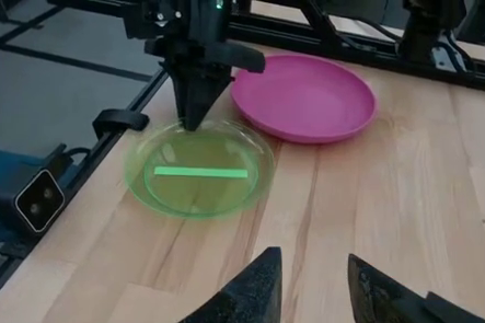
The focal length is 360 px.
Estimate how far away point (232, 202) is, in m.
0.359
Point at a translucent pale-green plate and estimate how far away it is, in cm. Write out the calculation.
Position in the image: (199, 173)
Edges: (125, 175), (273, 165)
Size in the image = sqrt((273 - 125)^2 + (175 - 165)^2) = 148 px
Physical size ≈ 15.8 cm
Distance = focal length * physical size / size in the image = 360 * 15.8 / 148 = 38.4 cm
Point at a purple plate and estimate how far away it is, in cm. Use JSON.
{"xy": [307, 102], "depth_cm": 48.4}
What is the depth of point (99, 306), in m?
0.276
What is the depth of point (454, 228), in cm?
37.0
